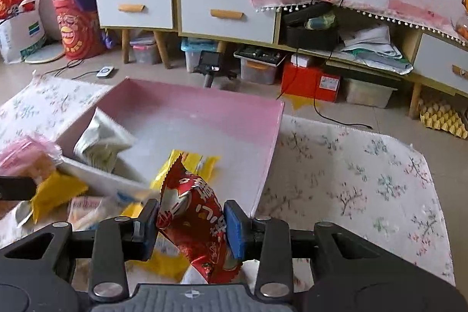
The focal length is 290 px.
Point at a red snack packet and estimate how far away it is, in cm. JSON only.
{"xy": [191, 219], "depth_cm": 12.7}
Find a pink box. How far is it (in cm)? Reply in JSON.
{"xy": [235, 127], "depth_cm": 39.8}
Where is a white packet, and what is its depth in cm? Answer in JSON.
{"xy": [106, 138], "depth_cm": 31.6}
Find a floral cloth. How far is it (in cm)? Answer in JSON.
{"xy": [367, 183], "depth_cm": 31.3}
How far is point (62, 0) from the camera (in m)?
1.19
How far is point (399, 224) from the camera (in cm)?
26.0
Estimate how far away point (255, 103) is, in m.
0.39
